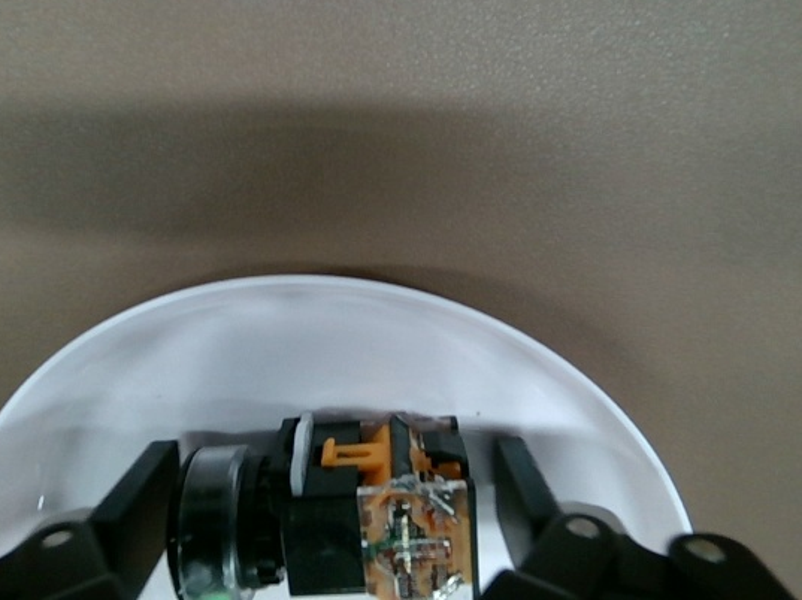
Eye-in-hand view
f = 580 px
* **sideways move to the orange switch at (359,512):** 0.7 cm to the right
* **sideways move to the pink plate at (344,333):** 0.3 cm to the right
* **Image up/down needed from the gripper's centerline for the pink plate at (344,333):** up
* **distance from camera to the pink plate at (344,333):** 13.4 cm
